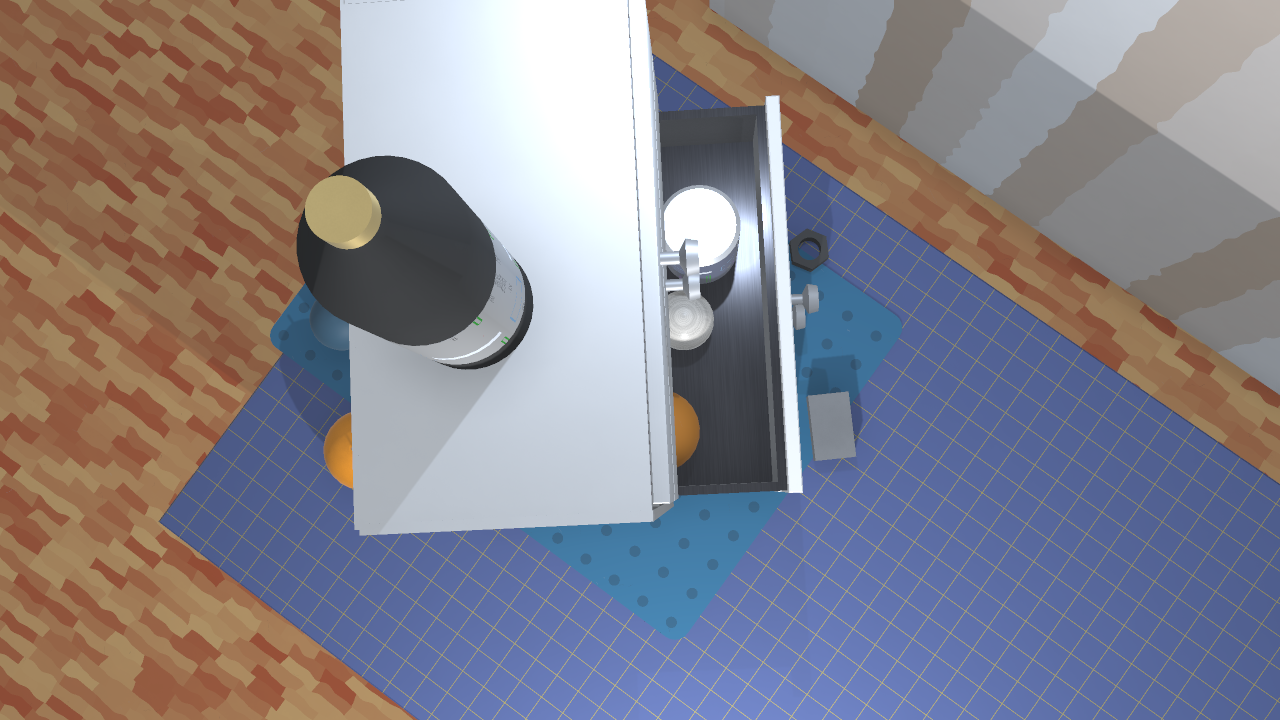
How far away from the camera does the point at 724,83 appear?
220.6 cm

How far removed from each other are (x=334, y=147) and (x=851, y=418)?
1.234m

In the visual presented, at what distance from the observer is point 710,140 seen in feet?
4.117

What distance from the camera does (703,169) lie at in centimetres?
126.6

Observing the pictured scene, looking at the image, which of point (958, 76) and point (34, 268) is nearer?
point (958, 76)

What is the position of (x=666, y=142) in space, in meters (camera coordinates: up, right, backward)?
(0.211, 0.026, -1.254)

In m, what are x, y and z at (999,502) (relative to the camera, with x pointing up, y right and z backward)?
(-0.150, 0.378, -1.360)

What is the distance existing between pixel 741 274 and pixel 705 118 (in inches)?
6.37

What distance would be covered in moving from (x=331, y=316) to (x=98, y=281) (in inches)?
42.55

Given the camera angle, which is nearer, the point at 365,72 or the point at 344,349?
the point at 365,72

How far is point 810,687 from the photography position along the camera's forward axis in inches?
53.23

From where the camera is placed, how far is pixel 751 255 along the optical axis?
125.6 cm

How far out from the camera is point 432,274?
624mm

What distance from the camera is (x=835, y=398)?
1.351m

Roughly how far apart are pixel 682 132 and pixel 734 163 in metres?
0.072

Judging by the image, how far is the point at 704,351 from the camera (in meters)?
1.249

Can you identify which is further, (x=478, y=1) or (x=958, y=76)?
(x=958, y=76)
